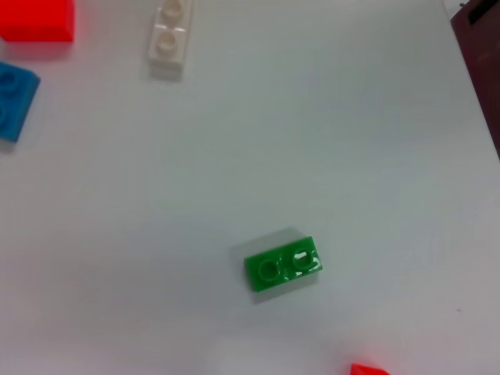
Q1. In the real world, how wide is the green block near (282, 266) in millimetres?
A1. approximately 16mm

Q2. Give the depth of the white block near (169, 33) relative to the camera. In millimetres, please.
A2. approximately 220mm

Q3. Please estimate the real-world length of the green block near (282, 266), taking its longest visible dimension. In millimetres, please.
A3. approximately 33mm

